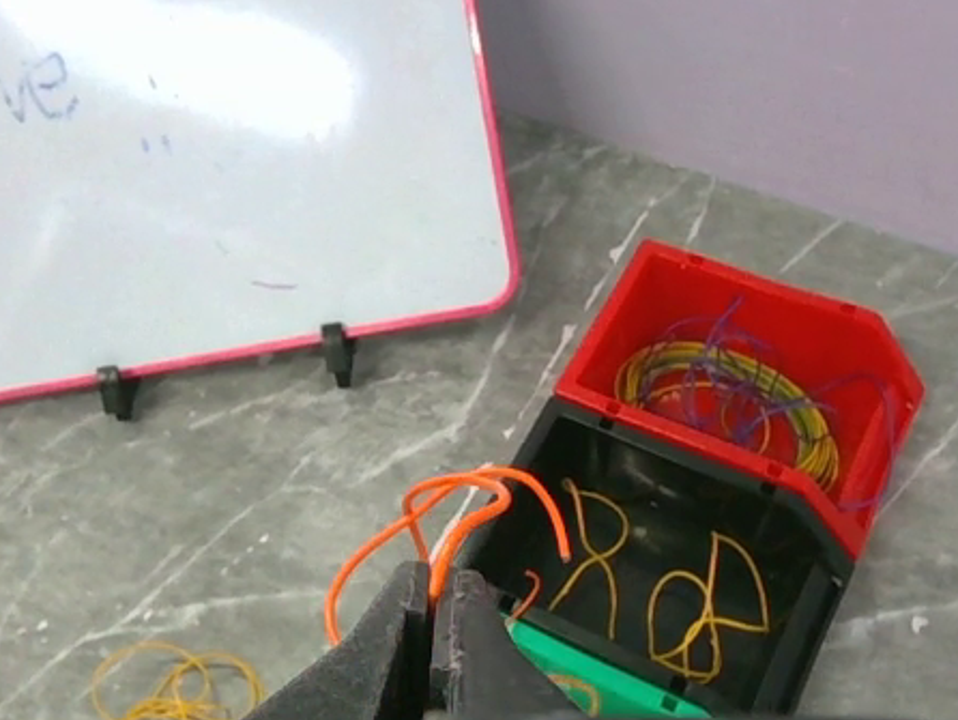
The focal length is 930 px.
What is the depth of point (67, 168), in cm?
58.5
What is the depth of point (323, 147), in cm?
56.8
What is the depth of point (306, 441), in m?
0.604
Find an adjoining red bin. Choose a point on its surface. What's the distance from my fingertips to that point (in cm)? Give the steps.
Where the fingertips would meet: at (442, 590), depth ≈ 14.9 cm
Adjoining red bin: at (813, 336), depth ≈ 53.3 cm
Ahead = object depth − fingertip depth = 53.3 − 14.9 = 38.4 cm
Right of the fingertips ≈ 19.7 cm
Down from the fingertips ≈ -9.7 cm
Straight-line distance = √(ahead² + right² + down²) = √(38.4² + 19.7² + (-9.7)²) = 44.2 cm
